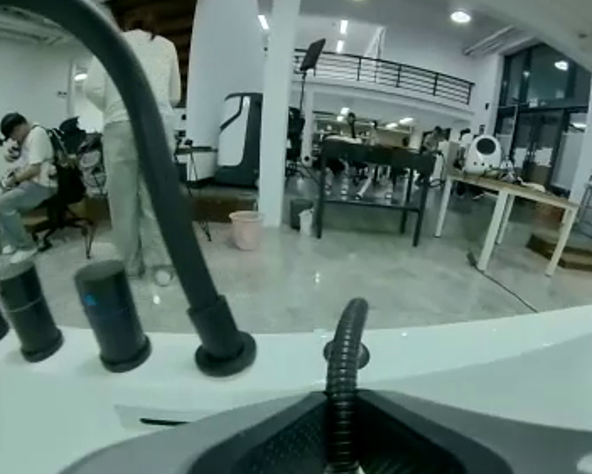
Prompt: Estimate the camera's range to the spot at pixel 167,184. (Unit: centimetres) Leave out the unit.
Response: 17.5

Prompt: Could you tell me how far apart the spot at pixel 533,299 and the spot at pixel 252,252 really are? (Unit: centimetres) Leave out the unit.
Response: 217.6

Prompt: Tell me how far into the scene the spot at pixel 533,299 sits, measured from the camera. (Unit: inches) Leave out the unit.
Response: 53.4

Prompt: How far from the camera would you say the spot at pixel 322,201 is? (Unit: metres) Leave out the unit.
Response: 2.262

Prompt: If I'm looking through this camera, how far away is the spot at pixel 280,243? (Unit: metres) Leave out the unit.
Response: 2.102

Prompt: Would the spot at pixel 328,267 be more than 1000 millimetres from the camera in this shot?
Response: Yes

